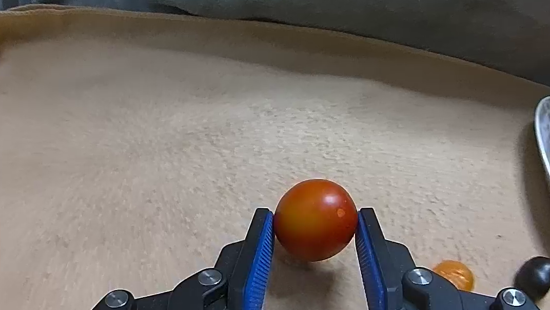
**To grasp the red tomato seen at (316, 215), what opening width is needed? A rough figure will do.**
3cm

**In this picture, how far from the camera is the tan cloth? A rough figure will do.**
14cm

